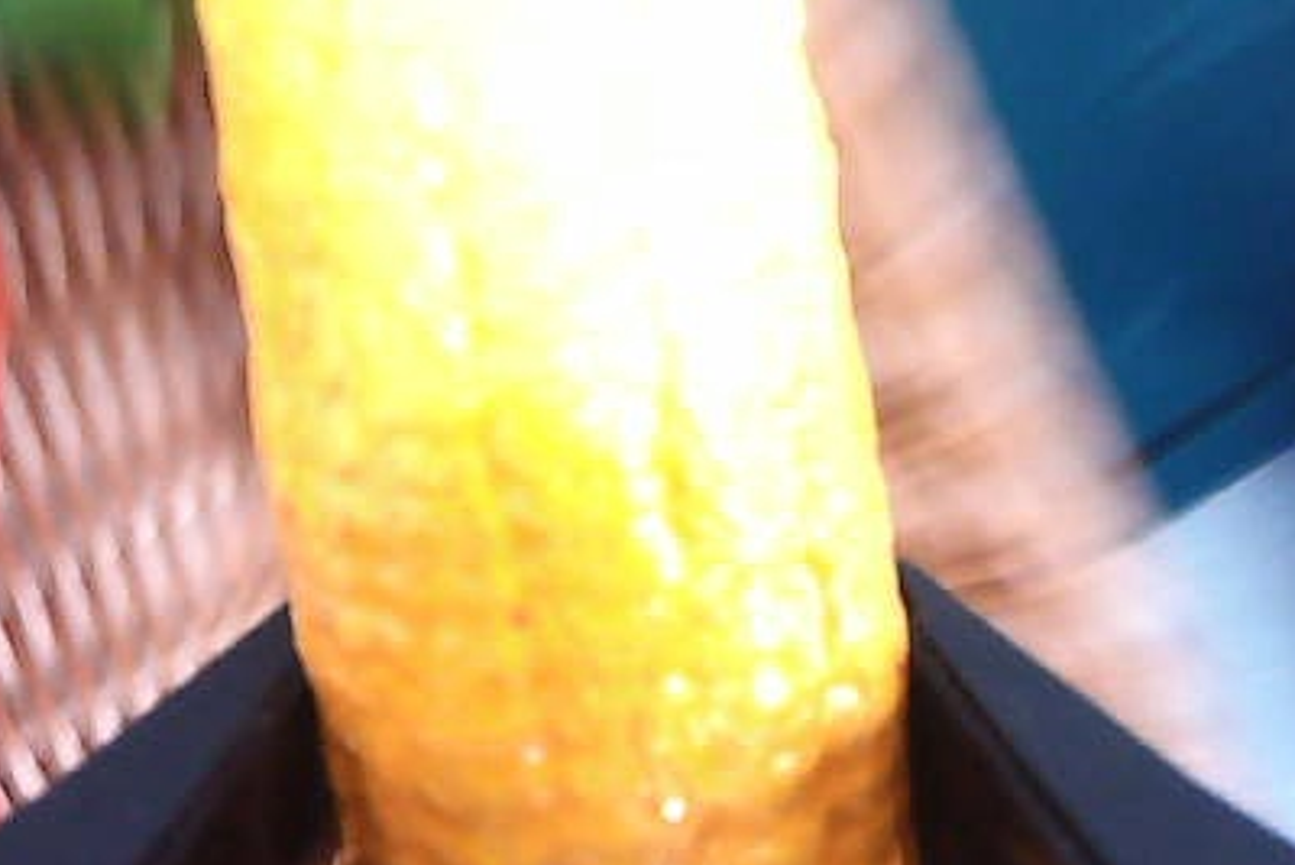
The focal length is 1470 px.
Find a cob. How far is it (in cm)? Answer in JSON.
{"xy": [551, 354], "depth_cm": 8.5}
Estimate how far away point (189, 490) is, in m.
0.21
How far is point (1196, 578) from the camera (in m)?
0.27
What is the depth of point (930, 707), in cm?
10.1
